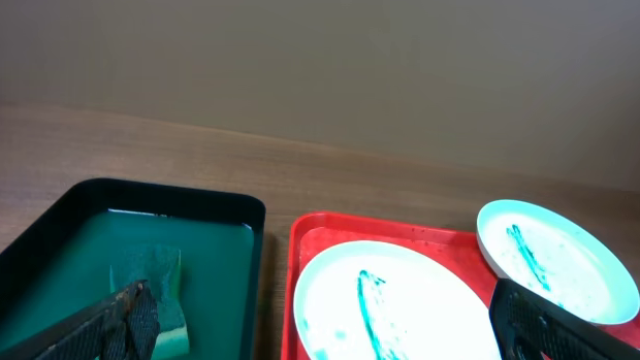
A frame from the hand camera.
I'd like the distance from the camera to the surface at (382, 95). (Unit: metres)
0.588 metres.
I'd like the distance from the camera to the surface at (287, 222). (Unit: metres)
0.408 metres.
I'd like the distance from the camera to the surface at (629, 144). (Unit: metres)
0.693 metres.
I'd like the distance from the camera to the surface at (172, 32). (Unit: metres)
0.507 metres.
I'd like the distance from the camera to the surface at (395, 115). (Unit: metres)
0.609 metres.
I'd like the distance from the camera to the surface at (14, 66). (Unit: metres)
0.513 metres.
